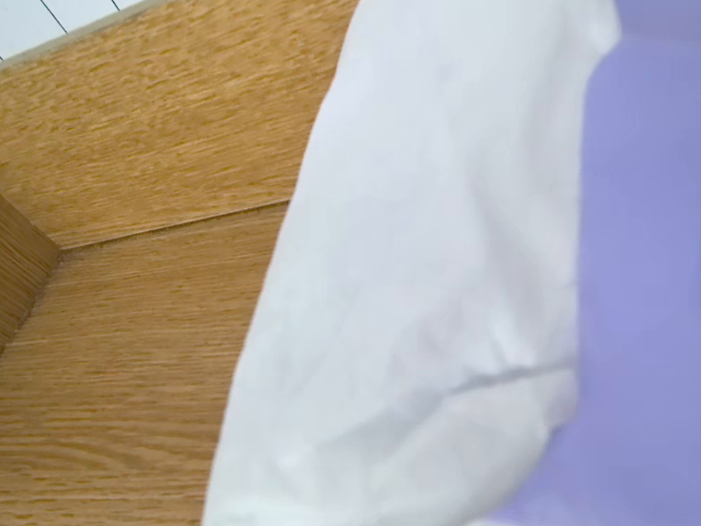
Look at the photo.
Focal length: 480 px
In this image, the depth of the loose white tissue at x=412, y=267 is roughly 8.0 cm.
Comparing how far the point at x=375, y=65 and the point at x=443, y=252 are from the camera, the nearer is the point at x=443, y=252.
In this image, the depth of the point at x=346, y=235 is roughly 9.2 cm.
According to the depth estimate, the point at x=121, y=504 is 14.7 cm from the camera.
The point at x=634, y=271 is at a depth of 6.6 cm.
